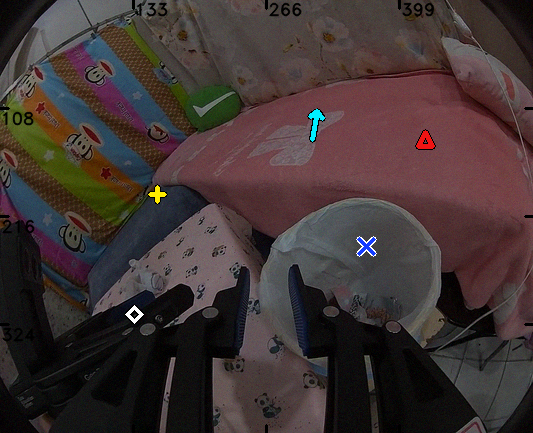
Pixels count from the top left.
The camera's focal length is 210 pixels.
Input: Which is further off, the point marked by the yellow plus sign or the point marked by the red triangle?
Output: the point marked by the yellow plus sign
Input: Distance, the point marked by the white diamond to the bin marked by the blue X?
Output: approx. 374 mm
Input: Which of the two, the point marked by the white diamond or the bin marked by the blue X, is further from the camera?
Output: the bin marked by the blue X
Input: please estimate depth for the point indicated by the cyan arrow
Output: approx. 577 mm
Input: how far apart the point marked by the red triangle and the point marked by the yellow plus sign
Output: approx. 1120 mm
